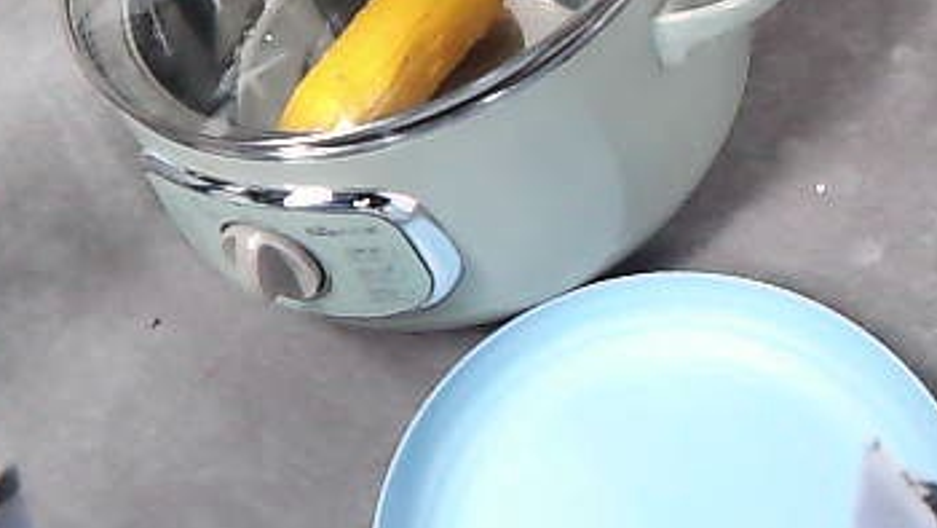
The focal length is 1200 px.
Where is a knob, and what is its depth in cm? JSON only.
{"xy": [269, 264], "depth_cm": 42.6}
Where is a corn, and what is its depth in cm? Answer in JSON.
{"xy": [437, 1], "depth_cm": 46.3}
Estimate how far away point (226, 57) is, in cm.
50.0
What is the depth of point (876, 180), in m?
0.470
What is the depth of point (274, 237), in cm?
41.5
